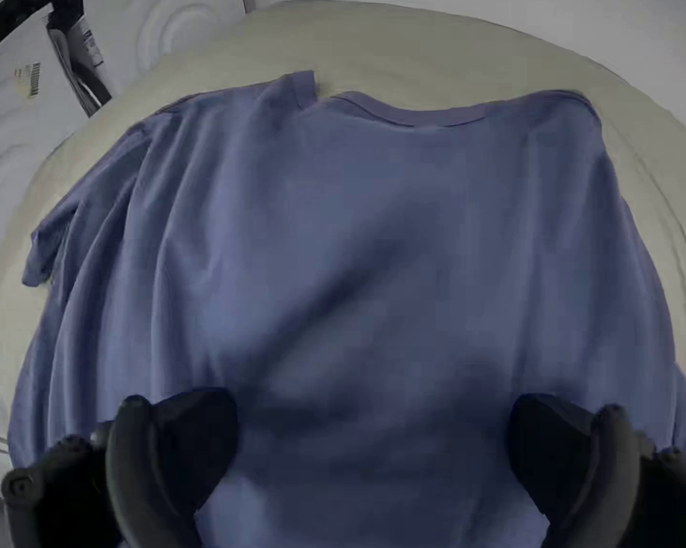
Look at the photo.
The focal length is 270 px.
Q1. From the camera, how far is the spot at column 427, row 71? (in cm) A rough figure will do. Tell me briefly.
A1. 19 centimeters from the camera.

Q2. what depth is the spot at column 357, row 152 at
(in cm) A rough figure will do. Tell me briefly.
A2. Somewhere near 15 centimeters.

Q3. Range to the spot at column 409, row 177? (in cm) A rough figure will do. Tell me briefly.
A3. 14 centimeters or so.

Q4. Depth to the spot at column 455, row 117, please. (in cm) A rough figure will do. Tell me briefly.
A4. Estimated at 15 centimeters.

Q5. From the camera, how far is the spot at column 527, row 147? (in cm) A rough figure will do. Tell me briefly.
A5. That's 13 centimeters.

